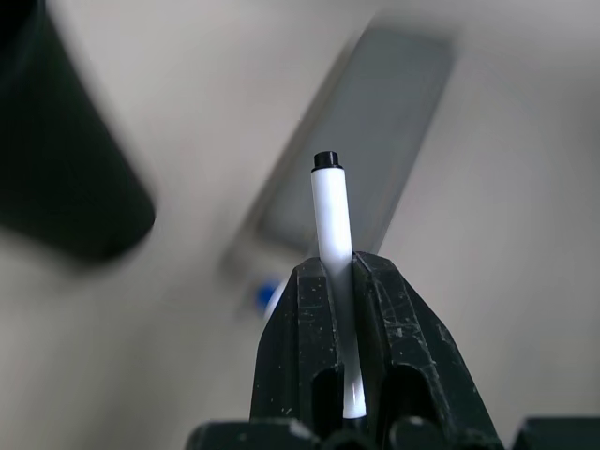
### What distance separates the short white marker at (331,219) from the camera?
around 9.5cm

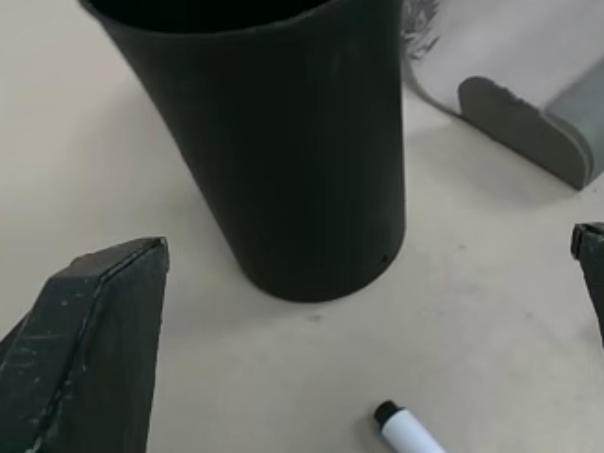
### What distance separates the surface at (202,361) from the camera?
around 19.9cm

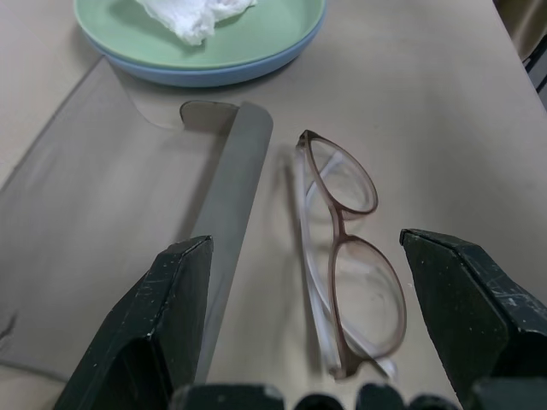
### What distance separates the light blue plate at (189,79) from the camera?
around 20.7cm

